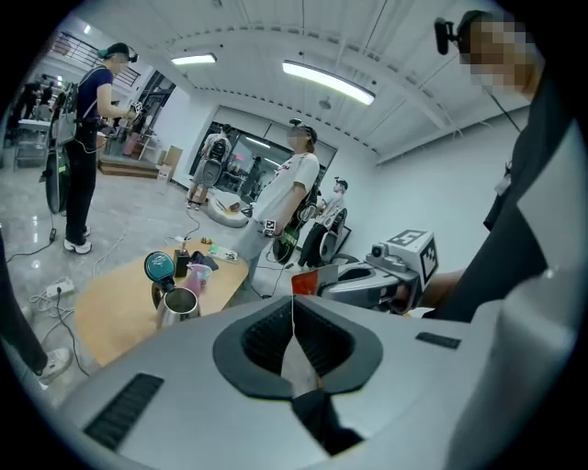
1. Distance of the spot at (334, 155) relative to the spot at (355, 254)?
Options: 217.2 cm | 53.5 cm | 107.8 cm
217.2 cm
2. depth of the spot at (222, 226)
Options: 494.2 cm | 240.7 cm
240.7 cm
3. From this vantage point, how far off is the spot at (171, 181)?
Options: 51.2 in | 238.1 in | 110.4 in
110.4 in
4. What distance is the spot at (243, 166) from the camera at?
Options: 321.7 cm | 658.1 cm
321.7 cm
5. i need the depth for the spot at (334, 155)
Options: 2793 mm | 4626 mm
2793 mm
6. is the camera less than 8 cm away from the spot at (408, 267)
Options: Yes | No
No
